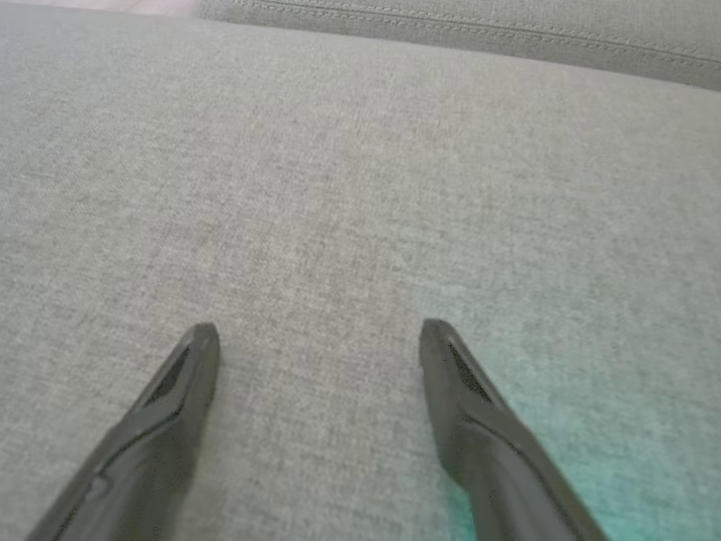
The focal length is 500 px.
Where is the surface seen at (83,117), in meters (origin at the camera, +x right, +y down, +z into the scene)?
(-0.093, -0.051, 0.160)

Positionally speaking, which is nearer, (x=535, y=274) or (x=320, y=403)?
(x=320, y=403)

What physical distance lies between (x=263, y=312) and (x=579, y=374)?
6.9cm

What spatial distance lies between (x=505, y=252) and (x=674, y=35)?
1.161 ft

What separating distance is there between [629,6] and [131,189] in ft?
1.325

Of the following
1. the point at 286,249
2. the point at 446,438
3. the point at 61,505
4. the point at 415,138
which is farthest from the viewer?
the point at 415,138

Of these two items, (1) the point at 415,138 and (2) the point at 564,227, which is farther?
(1) the point at 415,138

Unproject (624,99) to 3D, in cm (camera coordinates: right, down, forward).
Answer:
(10.7, -6.9, 21.6)

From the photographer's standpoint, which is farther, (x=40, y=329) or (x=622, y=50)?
(x=622, y=50)

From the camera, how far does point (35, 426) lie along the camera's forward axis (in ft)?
0.284

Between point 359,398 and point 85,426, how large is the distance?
0.173 feet

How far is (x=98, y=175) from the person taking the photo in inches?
5.43

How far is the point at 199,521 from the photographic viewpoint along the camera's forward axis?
0.261 ft

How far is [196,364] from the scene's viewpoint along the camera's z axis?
8.9 centimetres

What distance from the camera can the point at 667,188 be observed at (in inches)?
6.49

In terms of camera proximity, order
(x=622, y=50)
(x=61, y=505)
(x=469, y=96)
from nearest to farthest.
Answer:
(x=61, y=505) < (x=469, y=96) < (x=622, y=50)

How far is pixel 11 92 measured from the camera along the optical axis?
171 mm

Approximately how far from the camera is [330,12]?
0.392 m

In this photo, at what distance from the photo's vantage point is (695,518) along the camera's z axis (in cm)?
9.1

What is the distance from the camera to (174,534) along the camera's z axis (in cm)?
7.8

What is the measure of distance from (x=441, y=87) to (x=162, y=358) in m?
0.156

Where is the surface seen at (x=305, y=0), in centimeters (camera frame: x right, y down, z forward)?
(-4.3, -21.1, 39.5)
